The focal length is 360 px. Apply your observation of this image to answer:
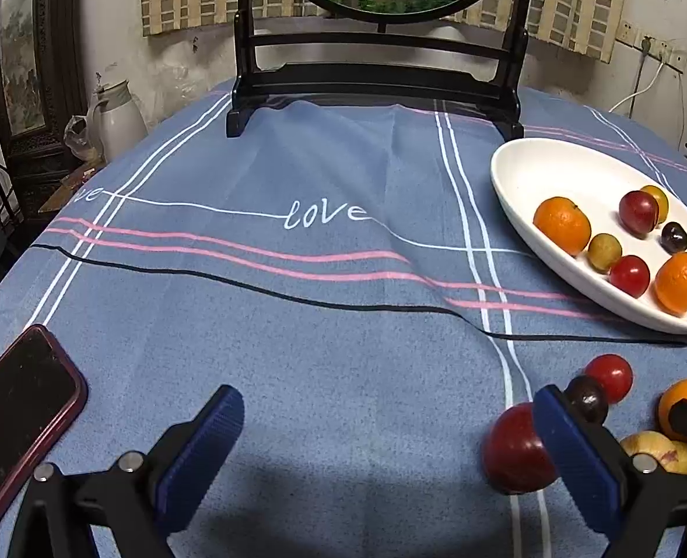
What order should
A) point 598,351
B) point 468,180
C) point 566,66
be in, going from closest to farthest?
point 598,351
point 468,180
point 566,66

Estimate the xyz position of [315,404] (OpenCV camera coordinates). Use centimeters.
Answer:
(-1.4, 5.9, 16.1)

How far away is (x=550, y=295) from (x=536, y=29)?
92.2 centimetres

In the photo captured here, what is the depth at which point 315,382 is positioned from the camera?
0.554 ft

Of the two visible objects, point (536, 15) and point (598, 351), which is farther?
point (536, 15)

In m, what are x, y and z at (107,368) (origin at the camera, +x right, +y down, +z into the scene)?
(-0.139, 0.050, 0.171)

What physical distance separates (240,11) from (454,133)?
1.009ft

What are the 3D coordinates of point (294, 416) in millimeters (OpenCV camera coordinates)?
(-24, 63, 157)

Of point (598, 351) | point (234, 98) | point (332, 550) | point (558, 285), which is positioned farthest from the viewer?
point (234, 98)

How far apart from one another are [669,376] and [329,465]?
21.4 centimetres

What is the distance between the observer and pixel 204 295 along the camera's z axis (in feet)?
0.673

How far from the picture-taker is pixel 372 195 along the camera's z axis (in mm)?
280

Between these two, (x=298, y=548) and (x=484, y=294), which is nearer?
(x=298, y=548)

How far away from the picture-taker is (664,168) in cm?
34.7

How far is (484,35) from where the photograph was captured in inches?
32.65

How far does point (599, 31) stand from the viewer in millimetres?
624

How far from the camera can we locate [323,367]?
17.5 cm

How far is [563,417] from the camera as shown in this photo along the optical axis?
0.266ft

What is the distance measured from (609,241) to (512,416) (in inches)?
6.44

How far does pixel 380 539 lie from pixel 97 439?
14.8cm

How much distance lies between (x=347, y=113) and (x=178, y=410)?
378 mm

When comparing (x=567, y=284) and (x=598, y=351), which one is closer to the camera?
(x=598, y=351)

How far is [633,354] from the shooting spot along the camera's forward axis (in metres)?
0.165
